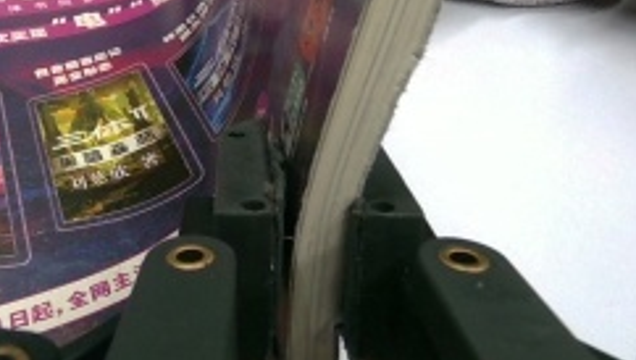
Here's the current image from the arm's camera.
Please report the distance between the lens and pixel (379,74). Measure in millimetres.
Approx. 72 millimetres.
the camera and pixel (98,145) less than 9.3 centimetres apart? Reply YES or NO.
NO.
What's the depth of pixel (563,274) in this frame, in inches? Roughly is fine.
Approx. 7 inches.
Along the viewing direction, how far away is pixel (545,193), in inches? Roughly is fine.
Approx. 8 inches.
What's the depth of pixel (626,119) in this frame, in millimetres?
Approx. 244 millimetres.
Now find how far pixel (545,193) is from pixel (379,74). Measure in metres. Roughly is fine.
Approx. 0.15 metres.
